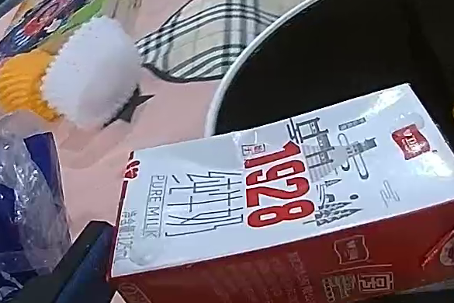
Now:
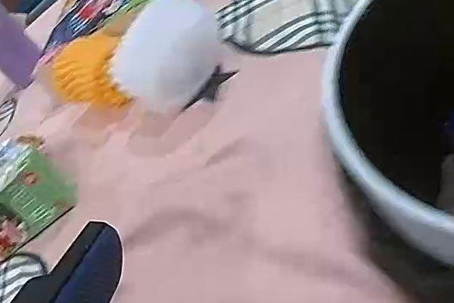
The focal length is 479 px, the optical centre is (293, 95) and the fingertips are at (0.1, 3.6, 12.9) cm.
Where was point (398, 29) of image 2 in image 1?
[293, 65]
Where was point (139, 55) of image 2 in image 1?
[67, 76]
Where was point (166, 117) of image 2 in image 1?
[87, 133]
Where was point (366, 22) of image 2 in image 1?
[258, 59]
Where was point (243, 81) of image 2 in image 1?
[155, 105]
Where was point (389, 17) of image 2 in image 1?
[283, 54]
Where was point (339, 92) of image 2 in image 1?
[218, 122]
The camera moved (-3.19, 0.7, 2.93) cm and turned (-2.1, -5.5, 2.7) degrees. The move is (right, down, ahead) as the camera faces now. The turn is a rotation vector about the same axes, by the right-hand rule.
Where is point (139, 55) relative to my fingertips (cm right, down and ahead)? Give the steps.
Match in image 1: (67, 76)
Lens distortion: too large to triangulate
Depth by eye ≈ 30.5 cm
Right of the camera ≈ -10.2 cm
Down from the camera ≈ -2.7 cm
Offset = (right, down, depth) − fingertips = (-10.2, -2.7, 30.5) − (0.1, 3.6, 12.9) = (-10.3, -6.3, 17.6) cm
Between the fingers? no
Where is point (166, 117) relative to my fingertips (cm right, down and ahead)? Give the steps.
Match in image 1: (87, 133)
Lens distortion: too large to triangulate
Depth by eye ≈ 33.1 cm
Right of the camera ≈ -9.0 cm
Down from the camera ≈ 1.5 cm
Offset = (right, down, depth) − fingertips = (-9.0, 1.5, 33.1) − (0.1, 3.6, 12.9) = (-9.1, -2.1, 20.2) cm
Between the fingers? no
